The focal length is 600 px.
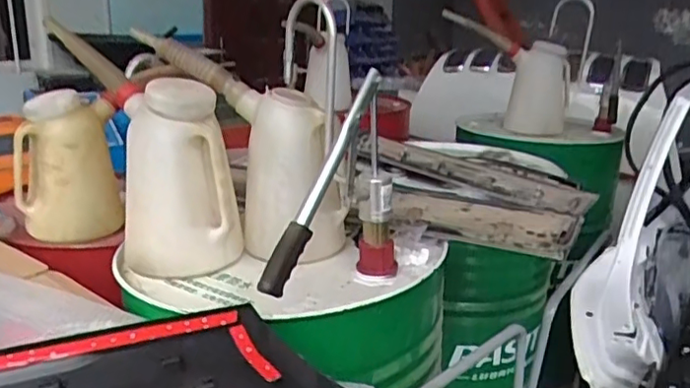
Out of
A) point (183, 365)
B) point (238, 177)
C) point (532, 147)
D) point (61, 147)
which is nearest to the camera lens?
point (183, 365)

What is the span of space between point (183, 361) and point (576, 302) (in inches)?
45.91

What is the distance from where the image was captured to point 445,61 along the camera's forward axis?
270.4cm

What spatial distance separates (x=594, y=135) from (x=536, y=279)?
0.86 meters

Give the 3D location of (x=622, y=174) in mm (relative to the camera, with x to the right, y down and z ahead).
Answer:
(1030, -71, 2245)

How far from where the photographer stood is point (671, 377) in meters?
1.72

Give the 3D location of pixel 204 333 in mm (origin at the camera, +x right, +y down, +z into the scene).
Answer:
(-172, 171, 741)

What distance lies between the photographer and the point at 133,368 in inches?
27.15

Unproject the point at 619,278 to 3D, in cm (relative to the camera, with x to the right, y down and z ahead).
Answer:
(71.6, 22.0, 157.7)

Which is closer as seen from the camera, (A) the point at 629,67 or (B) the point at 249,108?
(B) the point at 249,108

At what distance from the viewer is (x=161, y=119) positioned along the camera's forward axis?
3.018 feet

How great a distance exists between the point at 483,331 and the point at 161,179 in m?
0.93

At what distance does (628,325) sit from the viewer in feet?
5.31

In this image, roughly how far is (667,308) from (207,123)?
158.3 centimetres

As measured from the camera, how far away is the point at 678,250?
1.92 metres

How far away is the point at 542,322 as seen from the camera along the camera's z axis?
156.2 cm

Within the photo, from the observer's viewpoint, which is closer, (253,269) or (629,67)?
(253,269)

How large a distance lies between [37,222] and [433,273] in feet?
2.71

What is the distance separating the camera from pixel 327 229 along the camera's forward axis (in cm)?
100.9

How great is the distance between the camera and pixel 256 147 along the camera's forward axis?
3.471 ft

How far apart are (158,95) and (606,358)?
139.2 centimetres

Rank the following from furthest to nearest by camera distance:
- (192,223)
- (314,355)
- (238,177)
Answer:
(238,177) → (192,223) → (314,355)
